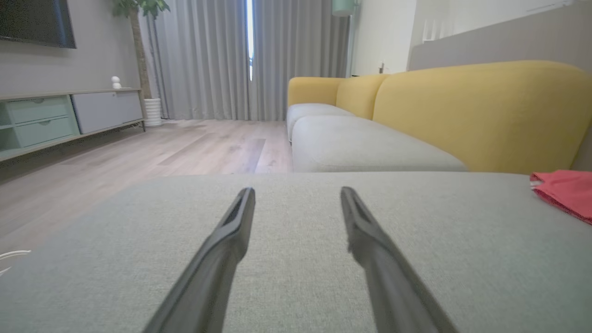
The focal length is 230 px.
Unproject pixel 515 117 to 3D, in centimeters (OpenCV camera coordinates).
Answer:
(67.5, -18.0, 66.3)

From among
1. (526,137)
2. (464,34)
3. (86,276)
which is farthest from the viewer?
(464,34)

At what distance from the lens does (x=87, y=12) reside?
6.914 ft

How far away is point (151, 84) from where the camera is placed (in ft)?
10.847

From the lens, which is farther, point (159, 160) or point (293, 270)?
point (159, 160)

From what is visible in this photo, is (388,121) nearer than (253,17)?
Yes

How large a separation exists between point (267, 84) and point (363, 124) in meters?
2.633

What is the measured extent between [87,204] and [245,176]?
3.565ft

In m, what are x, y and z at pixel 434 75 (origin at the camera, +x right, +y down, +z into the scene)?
(0.657, -0.483, 1.056)

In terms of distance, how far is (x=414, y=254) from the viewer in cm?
25.2

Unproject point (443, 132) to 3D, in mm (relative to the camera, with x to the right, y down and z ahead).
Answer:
(621, -186, 940)

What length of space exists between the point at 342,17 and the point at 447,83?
2.993 meters

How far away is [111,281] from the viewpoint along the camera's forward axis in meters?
0.212

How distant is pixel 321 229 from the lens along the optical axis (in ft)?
0.967

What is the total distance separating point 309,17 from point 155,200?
369.3 centimetres

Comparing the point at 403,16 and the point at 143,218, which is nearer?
the point at 143,218

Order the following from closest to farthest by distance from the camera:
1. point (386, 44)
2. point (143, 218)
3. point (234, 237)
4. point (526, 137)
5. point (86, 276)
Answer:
point (234, 237) → point (86, 276) → point (143, 218) → point (526, 137) → point (386, 44)

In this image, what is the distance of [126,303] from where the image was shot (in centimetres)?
19.0

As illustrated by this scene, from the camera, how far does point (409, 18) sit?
5.647 feet

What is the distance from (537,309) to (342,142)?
716 mm

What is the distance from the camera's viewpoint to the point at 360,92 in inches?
77.14

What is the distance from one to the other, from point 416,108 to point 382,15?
66.21 inches

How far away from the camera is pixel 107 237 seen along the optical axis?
0.276 metres
